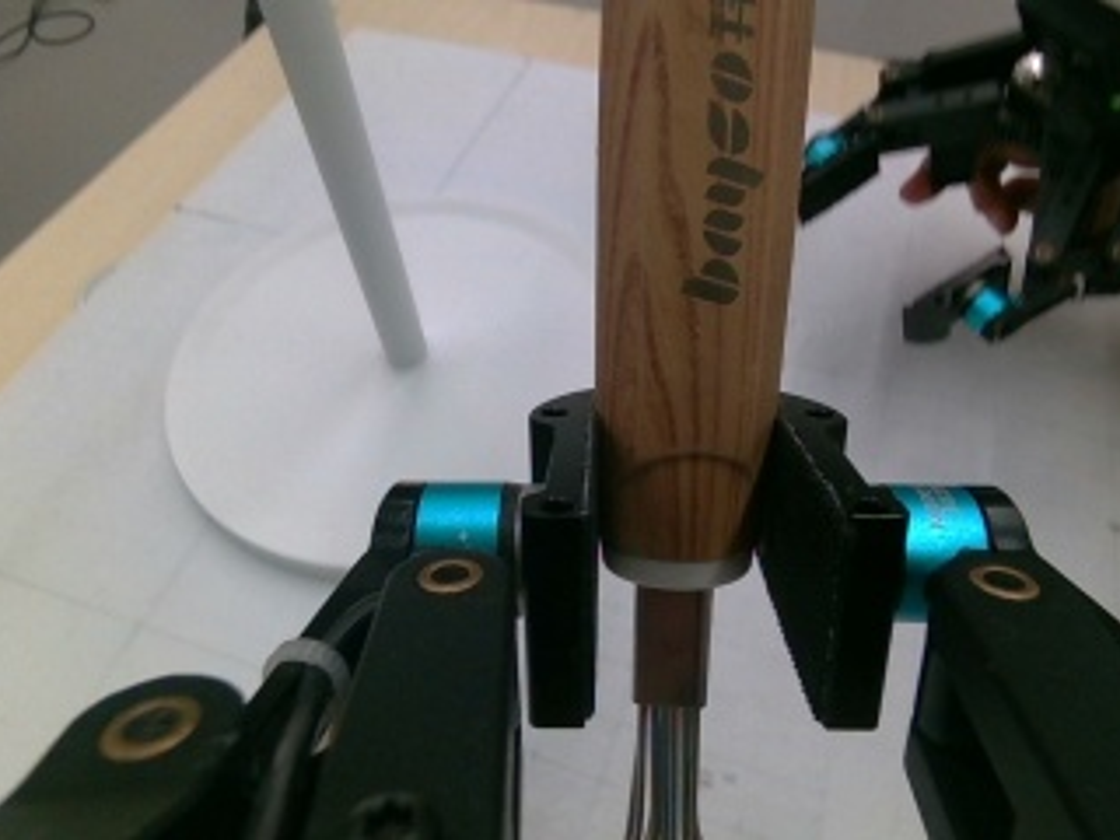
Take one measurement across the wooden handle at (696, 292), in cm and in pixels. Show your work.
Real span ≈ 2.2 cm
Opposite edges: (600, 290), (785, 295)
Apparent span = √((785 − 600)² + (295 − 290)²) = 185 px
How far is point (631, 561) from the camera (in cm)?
10.2
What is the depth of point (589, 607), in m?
0.081
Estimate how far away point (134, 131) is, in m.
1.452
